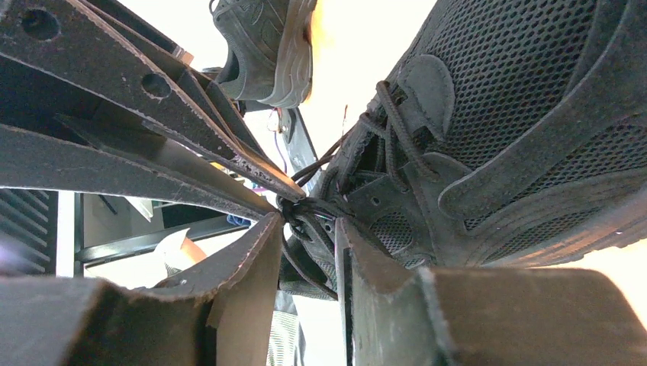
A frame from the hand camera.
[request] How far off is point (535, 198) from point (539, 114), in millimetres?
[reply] 28 millimetres
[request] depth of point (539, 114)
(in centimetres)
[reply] 8.6 centimetres
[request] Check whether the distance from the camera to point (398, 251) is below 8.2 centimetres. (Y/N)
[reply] N
